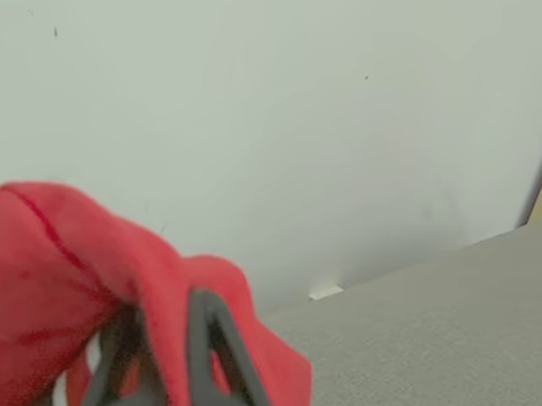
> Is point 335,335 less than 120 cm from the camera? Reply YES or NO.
YES.
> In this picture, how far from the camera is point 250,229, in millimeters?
Around 1029 mm.
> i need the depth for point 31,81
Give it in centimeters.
66.0 cm.
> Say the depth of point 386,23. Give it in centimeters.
It's roughly 110.3 cm from the lens.
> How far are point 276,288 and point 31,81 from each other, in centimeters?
I get 61.4 cm.
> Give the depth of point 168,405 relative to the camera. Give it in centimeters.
That's 8.3 cm.
